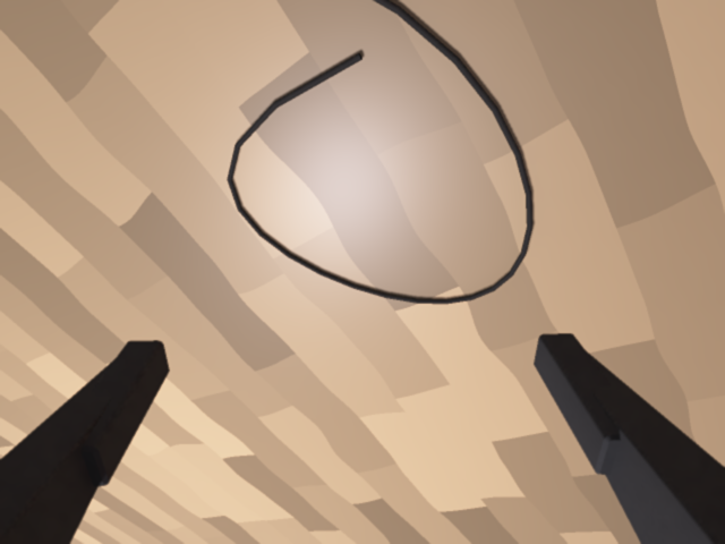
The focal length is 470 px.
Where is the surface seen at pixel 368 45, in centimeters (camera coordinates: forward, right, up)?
(21.1, 0.3, 10.1)

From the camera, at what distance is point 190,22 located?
22.1 centimetres

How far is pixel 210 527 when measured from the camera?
59.7 cm

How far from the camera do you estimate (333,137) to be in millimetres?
242

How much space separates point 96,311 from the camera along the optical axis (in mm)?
371

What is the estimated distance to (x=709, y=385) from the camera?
0.953 ft

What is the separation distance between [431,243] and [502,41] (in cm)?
10.8

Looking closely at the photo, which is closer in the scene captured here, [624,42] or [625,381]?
[624,42]

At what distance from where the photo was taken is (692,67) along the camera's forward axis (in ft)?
0.627

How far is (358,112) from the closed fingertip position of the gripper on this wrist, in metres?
0.171

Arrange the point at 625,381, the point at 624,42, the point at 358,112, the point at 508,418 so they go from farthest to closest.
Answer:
the point at 508,418 → the point at 625,381 → the point at 358,112 → the point at 624,42

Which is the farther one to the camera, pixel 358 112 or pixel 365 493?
pixel 365 493

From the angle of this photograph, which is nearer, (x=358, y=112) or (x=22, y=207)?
(x=358, y=112)

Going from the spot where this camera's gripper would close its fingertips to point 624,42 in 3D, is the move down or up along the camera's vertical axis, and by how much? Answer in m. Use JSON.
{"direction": "up", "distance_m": 0.107}

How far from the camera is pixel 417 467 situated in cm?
41.4

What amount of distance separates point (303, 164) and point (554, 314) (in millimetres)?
170

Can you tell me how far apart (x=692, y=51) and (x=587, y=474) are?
12.17 inches

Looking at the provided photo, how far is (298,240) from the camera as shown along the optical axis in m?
0.287

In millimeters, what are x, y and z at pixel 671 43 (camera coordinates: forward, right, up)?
(188, 123, 91)

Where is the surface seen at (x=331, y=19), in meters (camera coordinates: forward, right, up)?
(0.208, -0.014, 0.111)

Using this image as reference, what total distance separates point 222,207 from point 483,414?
236 mm

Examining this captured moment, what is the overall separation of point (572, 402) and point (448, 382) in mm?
273

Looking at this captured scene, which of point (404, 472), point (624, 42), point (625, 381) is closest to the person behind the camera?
point (624, 42)

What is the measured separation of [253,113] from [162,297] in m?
0.169

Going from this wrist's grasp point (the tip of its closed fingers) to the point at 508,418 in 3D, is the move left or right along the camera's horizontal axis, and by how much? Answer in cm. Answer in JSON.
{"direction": "right", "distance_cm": 10.9}

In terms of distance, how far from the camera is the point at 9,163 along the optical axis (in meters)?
0.297

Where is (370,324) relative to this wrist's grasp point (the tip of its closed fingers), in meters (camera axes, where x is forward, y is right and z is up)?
(0.231, 0.007, -0.021)
